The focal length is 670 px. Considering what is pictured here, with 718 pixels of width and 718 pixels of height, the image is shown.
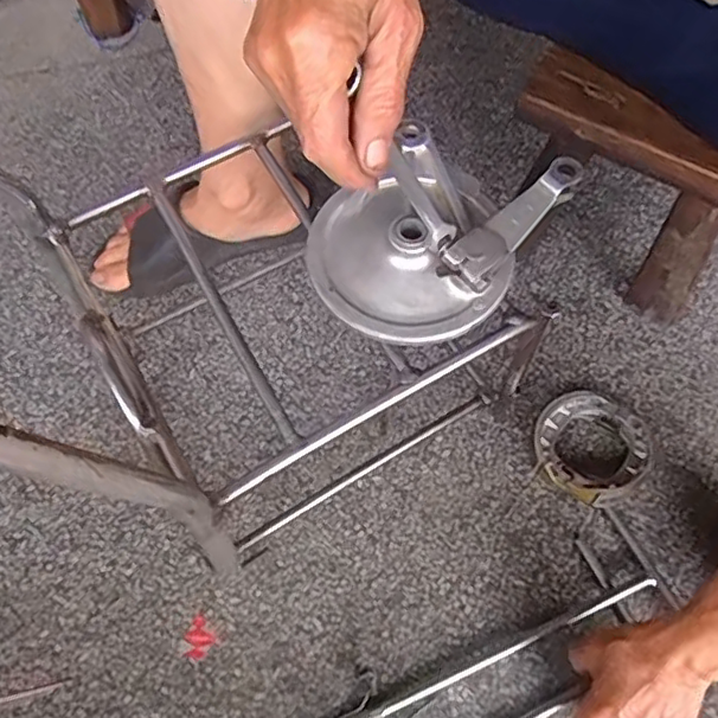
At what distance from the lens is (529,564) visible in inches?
22.69

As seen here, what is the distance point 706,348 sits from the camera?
667 millimetres

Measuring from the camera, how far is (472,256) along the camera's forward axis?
1.316 ft

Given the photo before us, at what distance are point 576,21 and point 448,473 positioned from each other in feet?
1.22

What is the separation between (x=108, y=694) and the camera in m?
0.53

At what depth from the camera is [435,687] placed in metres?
0.53

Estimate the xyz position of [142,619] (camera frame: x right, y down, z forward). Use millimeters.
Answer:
(-180, 216, 557)

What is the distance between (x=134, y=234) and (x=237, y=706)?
17.36 inches

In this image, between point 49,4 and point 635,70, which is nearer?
point 635,70

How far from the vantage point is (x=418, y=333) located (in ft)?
1.36

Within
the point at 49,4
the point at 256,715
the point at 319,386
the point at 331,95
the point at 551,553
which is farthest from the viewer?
the point at 49,4

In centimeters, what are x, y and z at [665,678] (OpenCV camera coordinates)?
(20.1, 20.9, 43.9)

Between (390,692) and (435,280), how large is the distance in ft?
1.09

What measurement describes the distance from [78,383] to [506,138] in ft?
1.79

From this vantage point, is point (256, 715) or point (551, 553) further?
point (551, 553)

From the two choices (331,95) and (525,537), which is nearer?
(331,95)

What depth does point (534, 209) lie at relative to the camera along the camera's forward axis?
0.41 m

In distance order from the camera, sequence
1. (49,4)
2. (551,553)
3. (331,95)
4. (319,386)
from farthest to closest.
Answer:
(49,4) > (319,386) > (551,553) > (331,95)

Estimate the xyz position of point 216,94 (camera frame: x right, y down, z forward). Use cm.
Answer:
(-10.9, -20.2, 51.0)

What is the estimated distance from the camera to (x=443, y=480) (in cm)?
60.7

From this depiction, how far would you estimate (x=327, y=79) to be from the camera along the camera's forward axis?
0.866 feet

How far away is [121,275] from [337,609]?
380 mm

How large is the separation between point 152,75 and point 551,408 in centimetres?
62.4
